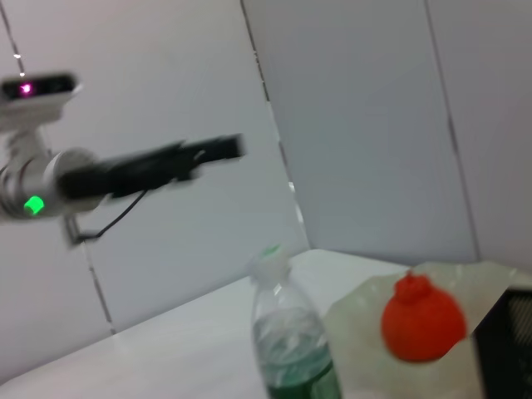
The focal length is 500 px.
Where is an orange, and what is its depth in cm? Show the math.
Location: (421, 321)
Edge pixels: (387, 347), (449, 294)
Size in pixels = √((449 − 387)² + (347 − 294)²) = 82 px
Physical size ≈ 8.2 cm
Distance from the camera = focal length × physical size ÷ size in pixels = 500 × 8.2 ÷ 82 = 50.0 cm
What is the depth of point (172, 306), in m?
0.901
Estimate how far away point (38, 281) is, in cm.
81.0
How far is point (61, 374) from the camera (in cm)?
74.4
